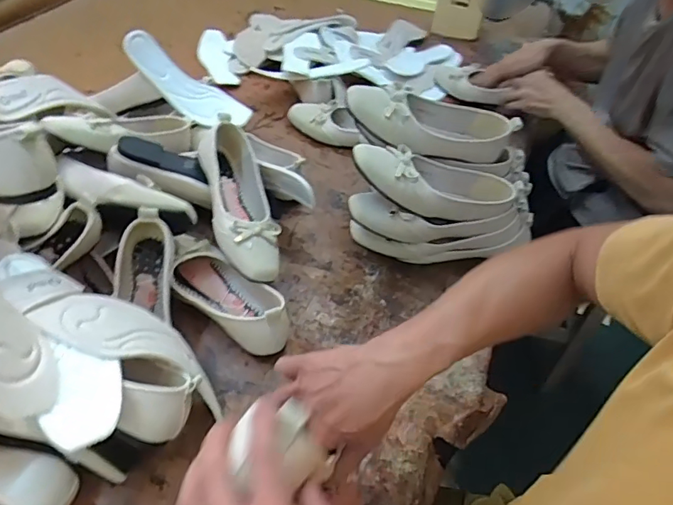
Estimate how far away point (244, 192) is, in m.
0.636
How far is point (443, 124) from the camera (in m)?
0.659
